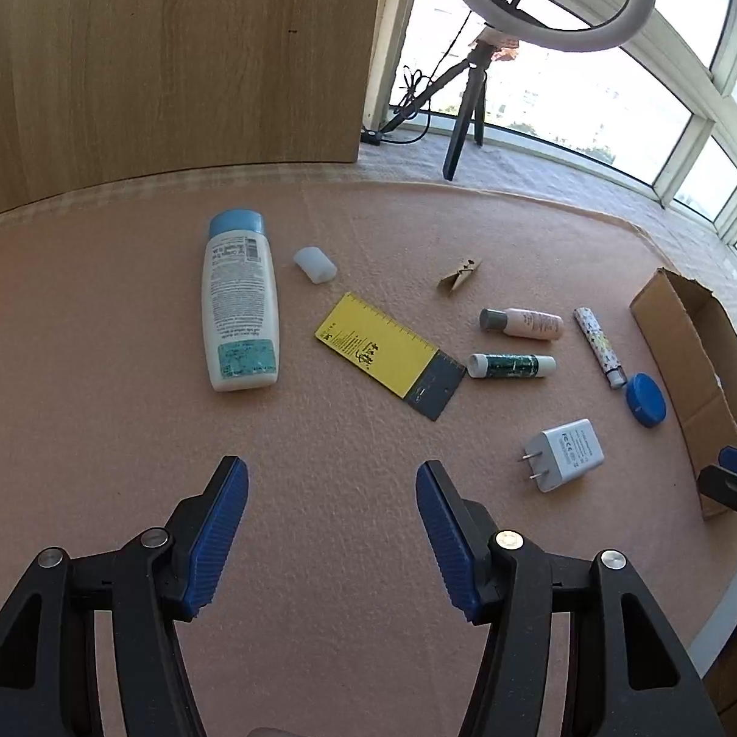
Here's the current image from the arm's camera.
Sweeping across the image from its right edge, which of the white lotion bottle near (240, 317) or the adapter would the gripper draw level with first?
the adapter
If you had to point to where the adapter is, would you point left or right of centre?
right
